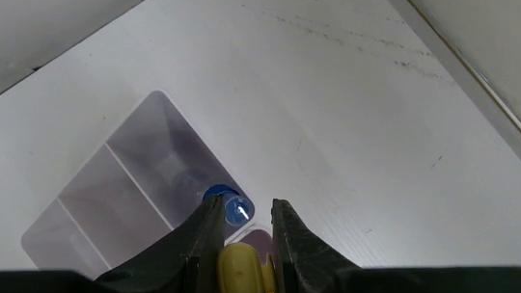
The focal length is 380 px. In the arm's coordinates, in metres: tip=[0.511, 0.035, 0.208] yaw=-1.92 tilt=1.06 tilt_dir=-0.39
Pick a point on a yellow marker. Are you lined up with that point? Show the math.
Yellow marker: at (239, 280)
Going straight down, the gripper lands at: (247, 212)
Offset right in the picture ≈ -0.004 m
Offset up in the picture ≈ -0.026 m
Picture right, in the arm's axes = (cos(yaw), sin(yaw)) = (cos(-1.92), sin(-1.92)) = (-0.342, -0.940)
Picture up, in the arm's axes = (-sin(yaw), cos(yaw)) = (0.940, -0.342)
Move = offset right × picture right + offset up × picture up = -0.004 × (-0.342, -0.940) + (-0.026) × (0.940, -0.342) = (-0.023, 0.013) m
Target = tip + move = (0.511, 0.035) + (-0.023, 0.013) = (0.488, 0.048) m
Distance to move = √((-0.023)² + 0.013²) = 0.026 m
Lined up (within 0.02 m)? 0.026 ≥ 0.02, so no
